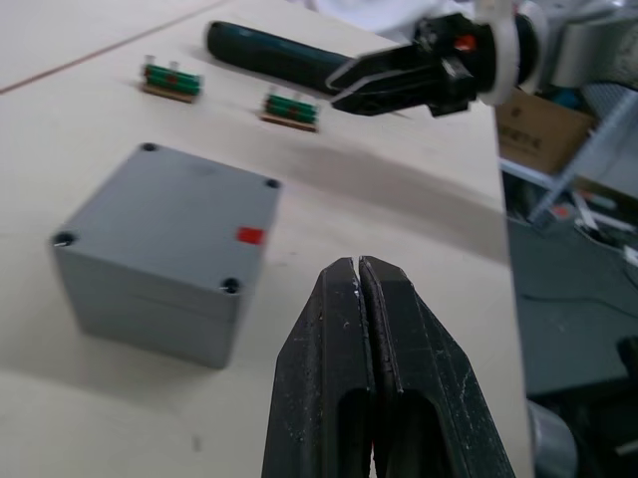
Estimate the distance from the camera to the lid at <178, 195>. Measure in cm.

17.0 cm.

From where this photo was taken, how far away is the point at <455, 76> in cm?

25.2 cm.

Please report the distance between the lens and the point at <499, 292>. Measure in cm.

26.5 cm.

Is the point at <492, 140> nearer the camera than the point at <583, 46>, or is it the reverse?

The point at <583, 46>.

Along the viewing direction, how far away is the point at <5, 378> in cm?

14.9 cm.

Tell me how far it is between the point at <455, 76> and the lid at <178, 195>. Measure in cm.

19.1 cm.

